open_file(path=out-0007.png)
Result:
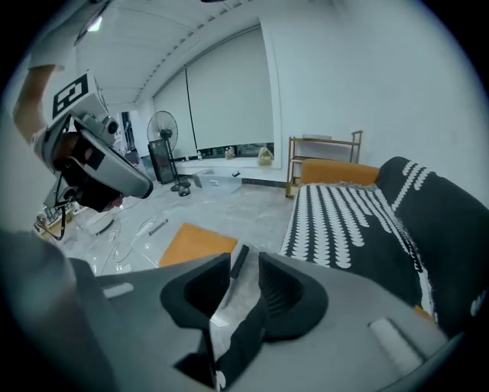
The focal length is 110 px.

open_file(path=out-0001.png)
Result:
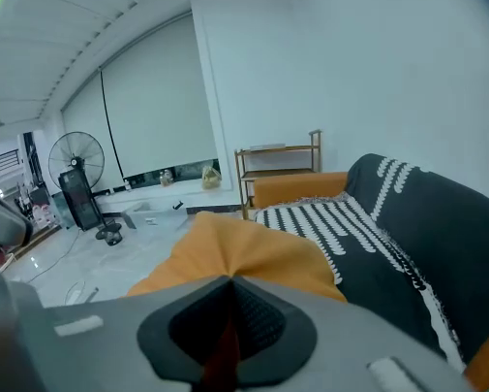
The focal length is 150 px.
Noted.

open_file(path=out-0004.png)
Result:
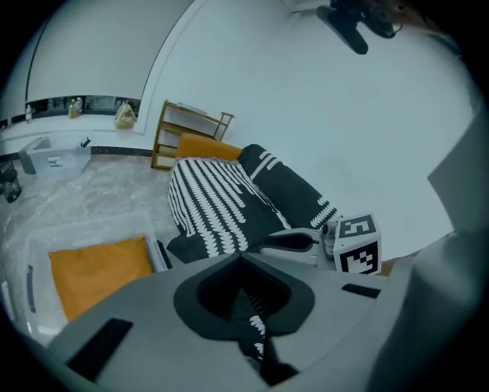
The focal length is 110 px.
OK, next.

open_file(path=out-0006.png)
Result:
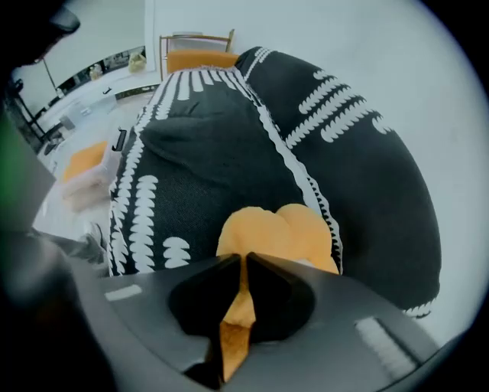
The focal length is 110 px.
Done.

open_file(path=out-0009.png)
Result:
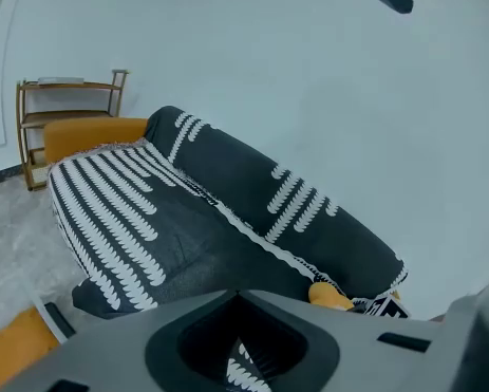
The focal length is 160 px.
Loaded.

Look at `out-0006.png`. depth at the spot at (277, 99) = 0.40 metres
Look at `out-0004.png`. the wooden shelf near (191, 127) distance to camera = 1.21 metres
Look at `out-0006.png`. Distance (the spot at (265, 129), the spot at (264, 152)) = 0.15 metres
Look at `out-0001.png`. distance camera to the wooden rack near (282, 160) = 1.42 metres
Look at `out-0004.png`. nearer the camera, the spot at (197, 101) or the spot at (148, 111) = The spot at (148, 111)
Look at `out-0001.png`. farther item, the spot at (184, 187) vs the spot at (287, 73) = The spot at (184, 187)
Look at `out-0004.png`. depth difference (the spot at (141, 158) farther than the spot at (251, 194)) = 0.25 metres
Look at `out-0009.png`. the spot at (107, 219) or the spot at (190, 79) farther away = The spot at (190, 79)
